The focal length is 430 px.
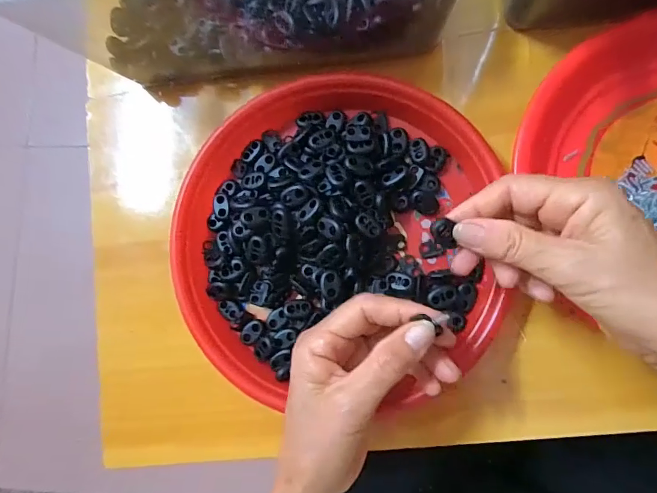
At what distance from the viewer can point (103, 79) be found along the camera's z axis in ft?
1.272

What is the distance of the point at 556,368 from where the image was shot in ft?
0.962

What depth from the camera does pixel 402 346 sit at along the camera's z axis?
0.225 m

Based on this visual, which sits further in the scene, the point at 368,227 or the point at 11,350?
the point at 11,350

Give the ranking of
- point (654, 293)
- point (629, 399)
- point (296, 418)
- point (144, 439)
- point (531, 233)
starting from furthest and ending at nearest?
1. point (144, 439)
2. point (629, 399)
3. point (296, 418)
4. point (531, 233)
5. point (654, 293)

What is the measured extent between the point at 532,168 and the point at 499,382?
0.502 feet

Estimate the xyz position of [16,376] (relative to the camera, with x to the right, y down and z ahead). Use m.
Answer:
(-0.691, 0.287, 0.984)

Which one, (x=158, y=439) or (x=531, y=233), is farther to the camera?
(x=158, y=439)

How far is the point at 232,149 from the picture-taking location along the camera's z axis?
1.093ft

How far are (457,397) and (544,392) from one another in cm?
5.9

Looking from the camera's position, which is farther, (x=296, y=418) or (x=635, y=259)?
(x=296, y=418)

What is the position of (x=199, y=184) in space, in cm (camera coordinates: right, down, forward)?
(-9.6, -4.6, 32.5)

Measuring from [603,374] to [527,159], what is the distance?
0.501 ft

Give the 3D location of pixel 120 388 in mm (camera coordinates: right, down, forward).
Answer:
(-171, 117, 362)

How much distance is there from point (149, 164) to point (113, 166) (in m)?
0.039

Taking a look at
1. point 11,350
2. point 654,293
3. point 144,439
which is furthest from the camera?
point 11,350

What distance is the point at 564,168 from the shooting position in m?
0.306

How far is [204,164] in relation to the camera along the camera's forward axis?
1.058 feet

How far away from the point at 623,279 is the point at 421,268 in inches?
5.48

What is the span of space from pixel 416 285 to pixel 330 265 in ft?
0.202

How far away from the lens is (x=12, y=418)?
984mm

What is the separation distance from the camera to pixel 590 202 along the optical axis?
0.662 ft

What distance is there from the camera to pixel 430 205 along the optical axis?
0.310 m
